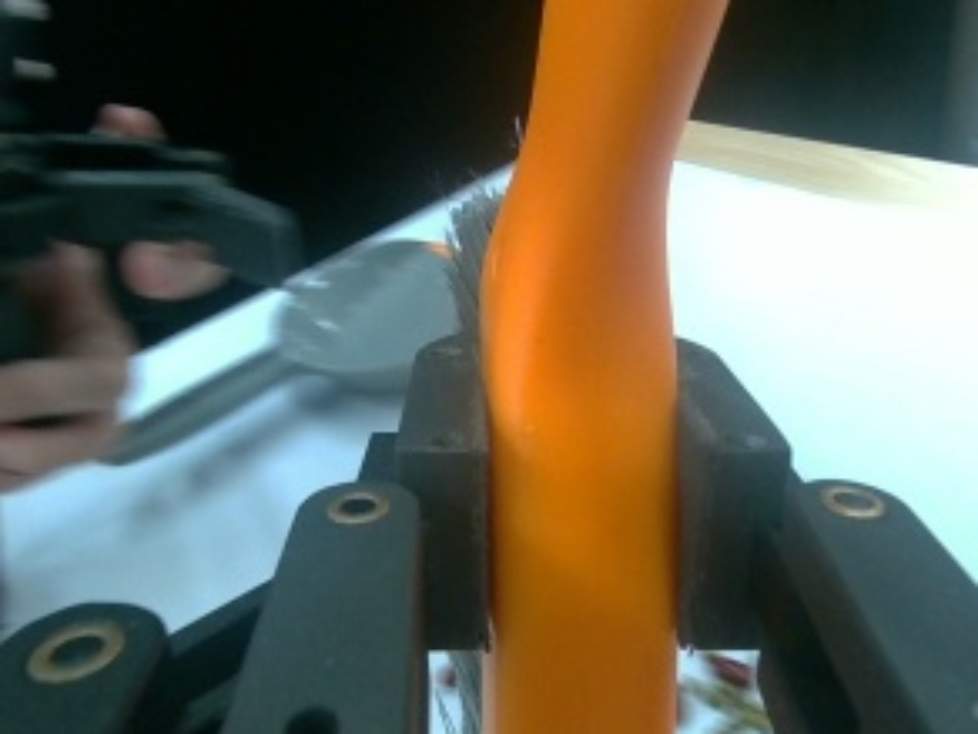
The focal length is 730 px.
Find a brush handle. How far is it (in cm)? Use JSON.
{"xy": [587, 417], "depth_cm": 7.9}
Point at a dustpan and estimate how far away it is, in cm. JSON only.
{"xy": [353, 326], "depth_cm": 45.2}
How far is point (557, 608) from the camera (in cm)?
7.9
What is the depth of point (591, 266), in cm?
7.5
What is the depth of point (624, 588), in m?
0.079
